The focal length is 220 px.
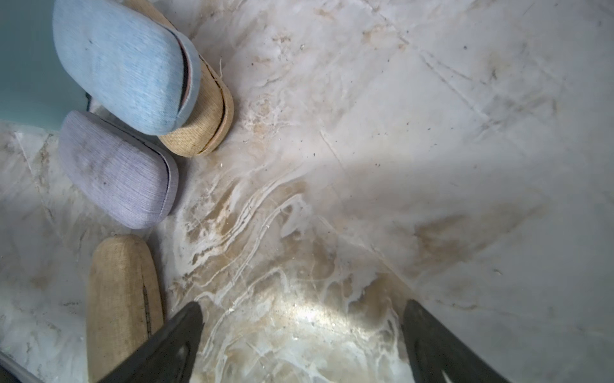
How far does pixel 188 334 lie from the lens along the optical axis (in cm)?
8.5

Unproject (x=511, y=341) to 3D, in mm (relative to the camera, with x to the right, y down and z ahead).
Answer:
(99, 67, 102)

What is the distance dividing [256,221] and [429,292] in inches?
4.49

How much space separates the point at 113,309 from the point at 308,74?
21.2 centimetres

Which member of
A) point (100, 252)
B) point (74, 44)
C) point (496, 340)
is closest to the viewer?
point (496, 340)

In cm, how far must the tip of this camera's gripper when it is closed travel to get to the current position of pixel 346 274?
4.5

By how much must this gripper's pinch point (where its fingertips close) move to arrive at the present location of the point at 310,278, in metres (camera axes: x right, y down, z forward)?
(0.005, 0.003, 0.044)

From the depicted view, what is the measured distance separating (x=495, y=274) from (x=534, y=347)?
0.032m

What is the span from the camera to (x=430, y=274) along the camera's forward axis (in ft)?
0.379

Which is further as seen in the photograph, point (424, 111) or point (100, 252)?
point (100, 252)

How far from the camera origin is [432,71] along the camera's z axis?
0.123m

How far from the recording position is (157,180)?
16.0 centimetres

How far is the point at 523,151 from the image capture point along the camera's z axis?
0.345ft

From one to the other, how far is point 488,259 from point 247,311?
14.8cm

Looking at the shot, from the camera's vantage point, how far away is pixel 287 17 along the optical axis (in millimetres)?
160

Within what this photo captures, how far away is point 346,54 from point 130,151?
0.563ft

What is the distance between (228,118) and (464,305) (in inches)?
6.98

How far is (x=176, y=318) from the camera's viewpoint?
3.18 inches

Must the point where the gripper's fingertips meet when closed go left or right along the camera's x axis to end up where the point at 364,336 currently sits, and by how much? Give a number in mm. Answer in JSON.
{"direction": "right", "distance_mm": 36}

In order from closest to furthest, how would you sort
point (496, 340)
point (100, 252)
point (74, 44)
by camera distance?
point (496, 340)
point (74, 44)
point (100, 252)

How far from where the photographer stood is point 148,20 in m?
0.117

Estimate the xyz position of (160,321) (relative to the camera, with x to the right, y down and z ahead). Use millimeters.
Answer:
(-113, 98, 172)

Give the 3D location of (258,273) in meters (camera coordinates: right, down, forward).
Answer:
(-0.031, 0.055, 0.154)

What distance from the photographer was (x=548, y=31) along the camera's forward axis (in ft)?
0.345

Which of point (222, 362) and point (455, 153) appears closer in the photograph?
point (455, 153)

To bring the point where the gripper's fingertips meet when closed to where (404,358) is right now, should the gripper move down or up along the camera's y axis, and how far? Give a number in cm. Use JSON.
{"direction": "down", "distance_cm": 3.5}

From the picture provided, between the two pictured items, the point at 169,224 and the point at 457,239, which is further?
the point at 169,224
